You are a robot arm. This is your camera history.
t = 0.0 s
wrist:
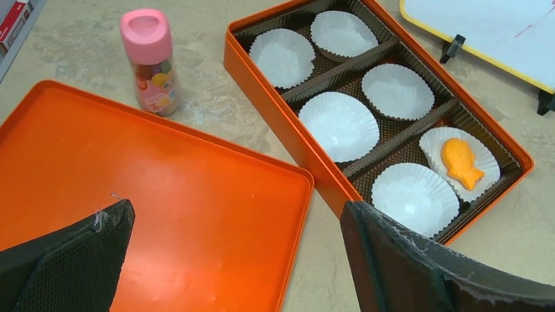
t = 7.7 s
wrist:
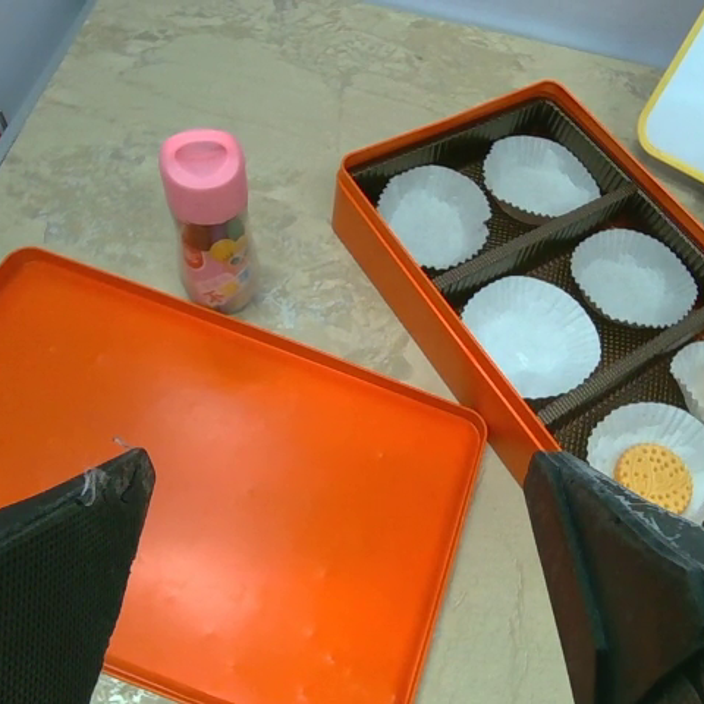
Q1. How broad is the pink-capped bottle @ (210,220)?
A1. 36 millimetres

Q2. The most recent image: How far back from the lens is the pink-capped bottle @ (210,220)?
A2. 328 millimetres

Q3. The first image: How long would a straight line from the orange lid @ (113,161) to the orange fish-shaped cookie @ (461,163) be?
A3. 384 millimetres

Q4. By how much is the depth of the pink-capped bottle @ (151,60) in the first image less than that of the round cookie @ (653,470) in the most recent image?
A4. 67 millimetres

